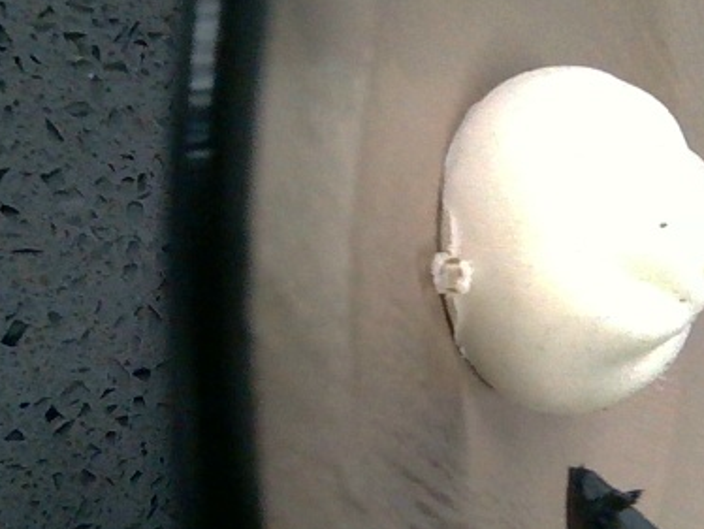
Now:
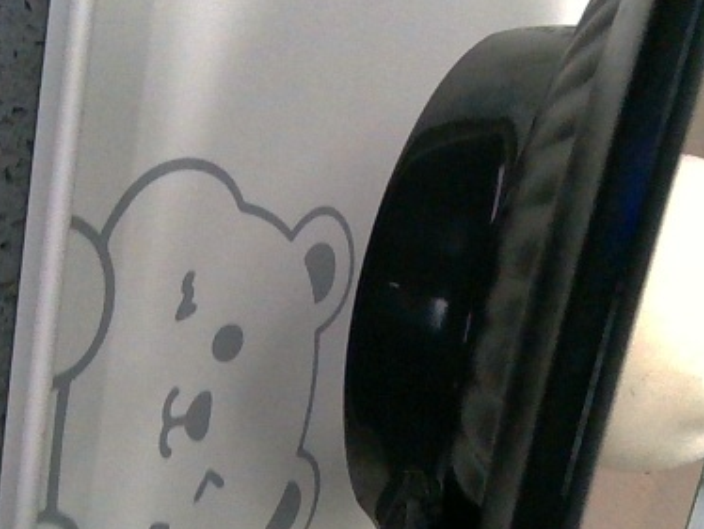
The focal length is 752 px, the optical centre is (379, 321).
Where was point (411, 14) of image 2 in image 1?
out of view
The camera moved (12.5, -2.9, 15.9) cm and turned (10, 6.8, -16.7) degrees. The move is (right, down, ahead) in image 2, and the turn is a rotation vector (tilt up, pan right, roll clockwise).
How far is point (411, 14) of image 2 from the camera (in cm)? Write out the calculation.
In image 1: out of view, so can't triangulate
Depth ≈ 21.0 cm
